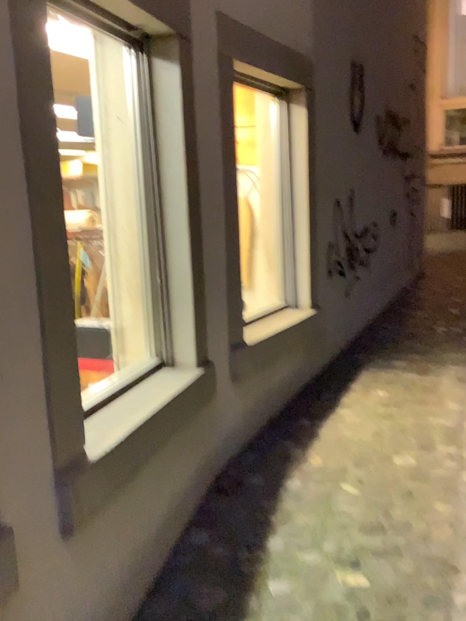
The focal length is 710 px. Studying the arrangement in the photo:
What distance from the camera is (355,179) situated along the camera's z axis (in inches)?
184

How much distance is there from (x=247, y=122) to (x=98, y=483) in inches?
80.5

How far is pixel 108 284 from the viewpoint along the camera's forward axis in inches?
106

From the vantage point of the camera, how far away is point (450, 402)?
11.5 ft

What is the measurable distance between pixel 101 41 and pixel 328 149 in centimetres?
182

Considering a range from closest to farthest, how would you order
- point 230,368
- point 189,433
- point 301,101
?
point 189,433
point 230,368
point 301,101

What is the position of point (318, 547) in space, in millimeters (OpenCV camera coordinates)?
(281, 784, 2318)

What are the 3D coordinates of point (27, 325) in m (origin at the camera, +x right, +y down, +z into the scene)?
(-0.43, 0.03, 1.50)

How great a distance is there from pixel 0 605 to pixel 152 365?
50.9 inches

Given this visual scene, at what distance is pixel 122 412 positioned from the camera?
2.13 metres

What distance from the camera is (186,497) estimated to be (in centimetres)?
254

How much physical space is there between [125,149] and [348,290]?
218 cm

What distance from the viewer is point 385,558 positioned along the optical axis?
2.24 m

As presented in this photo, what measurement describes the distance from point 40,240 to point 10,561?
67cm

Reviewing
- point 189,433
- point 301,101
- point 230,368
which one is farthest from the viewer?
point 301,101

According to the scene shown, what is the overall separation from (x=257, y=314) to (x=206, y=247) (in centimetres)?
87

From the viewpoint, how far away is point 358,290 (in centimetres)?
472

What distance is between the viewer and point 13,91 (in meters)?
1.47

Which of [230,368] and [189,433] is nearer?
[189,433]

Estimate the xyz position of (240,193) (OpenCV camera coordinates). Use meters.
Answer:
(0.03, -0.51, 3.15)

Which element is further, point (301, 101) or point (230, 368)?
point (301, 101)

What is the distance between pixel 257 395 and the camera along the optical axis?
10.6 ft
